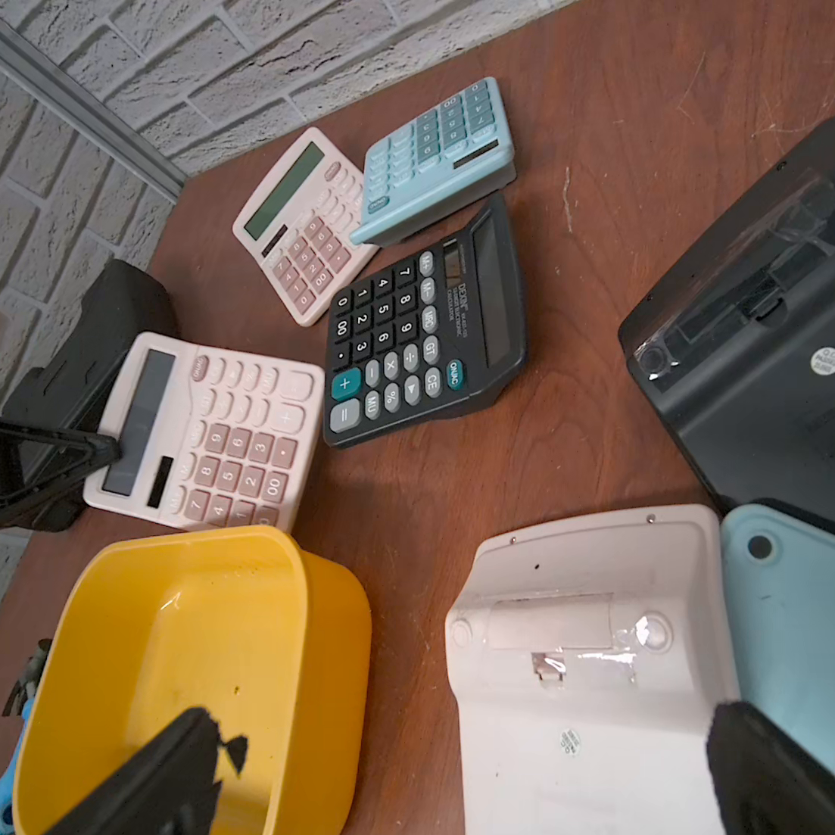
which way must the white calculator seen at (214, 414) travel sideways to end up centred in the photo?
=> right
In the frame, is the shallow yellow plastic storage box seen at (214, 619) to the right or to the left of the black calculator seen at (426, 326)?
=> left
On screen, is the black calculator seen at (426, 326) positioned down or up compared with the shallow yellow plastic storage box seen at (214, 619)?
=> up
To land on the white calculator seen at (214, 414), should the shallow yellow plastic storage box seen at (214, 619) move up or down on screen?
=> up
